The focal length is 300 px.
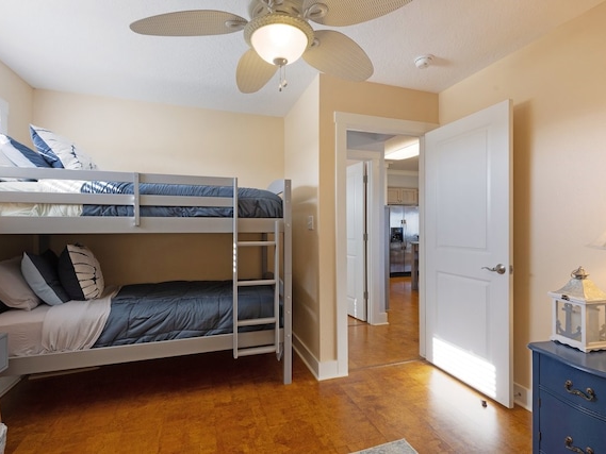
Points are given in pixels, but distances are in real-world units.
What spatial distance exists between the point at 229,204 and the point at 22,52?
1.84 meters

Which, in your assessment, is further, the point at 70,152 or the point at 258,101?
the point at 258,101

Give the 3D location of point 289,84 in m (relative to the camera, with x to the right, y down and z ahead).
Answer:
(-0.12, -1.23, 2.63)

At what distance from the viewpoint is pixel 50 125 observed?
9.14 ft

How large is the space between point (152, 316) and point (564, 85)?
2.96 meters

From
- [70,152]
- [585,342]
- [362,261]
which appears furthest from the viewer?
[362,261]

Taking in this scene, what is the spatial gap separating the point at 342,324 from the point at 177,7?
238 centimetres

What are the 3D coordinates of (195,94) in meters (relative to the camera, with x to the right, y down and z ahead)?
(-1.01, -1.25, 2.85)

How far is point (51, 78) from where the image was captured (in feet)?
8.35

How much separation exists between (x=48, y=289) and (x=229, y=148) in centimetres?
205

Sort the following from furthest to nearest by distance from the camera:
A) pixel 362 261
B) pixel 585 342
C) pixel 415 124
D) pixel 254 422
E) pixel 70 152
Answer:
pixel 362 261, pixel 415 124, pixel 70 152, pixel 254 422, pixel 585 342

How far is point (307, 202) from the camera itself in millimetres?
2704

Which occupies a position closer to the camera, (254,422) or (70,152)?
(254,422)

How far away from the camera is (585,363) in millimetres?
1327

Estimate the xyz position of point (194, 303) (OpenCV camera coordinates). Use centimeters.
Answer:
(-78, 55, 217)

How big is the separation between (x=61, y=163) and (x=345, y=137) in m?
2.13

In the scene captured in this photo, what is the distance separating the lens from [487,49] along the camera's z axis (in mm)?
2092

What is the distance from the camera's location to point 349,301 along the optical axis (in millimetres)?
4178

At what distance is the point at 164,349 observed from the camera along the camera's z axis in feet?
6.71

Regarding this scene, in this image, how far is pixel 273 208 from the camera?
232 cm

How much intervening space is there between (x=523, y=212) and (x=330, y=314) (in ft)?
5.08

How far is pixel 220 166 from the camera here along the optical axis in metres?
3.32
